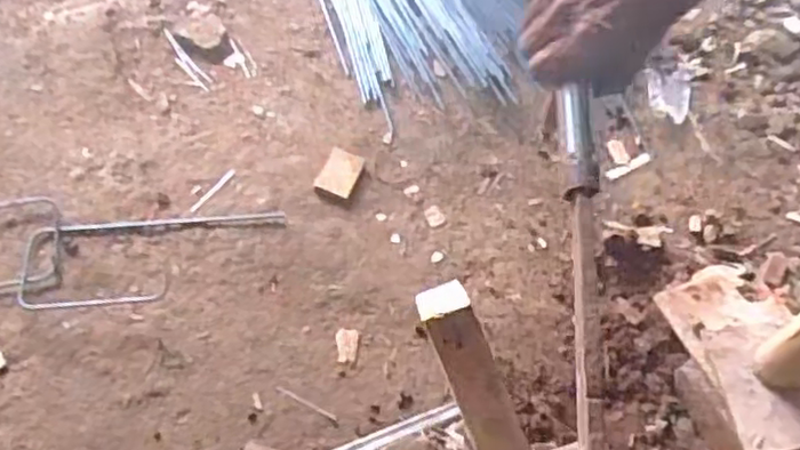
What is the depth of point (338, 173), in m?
1.403
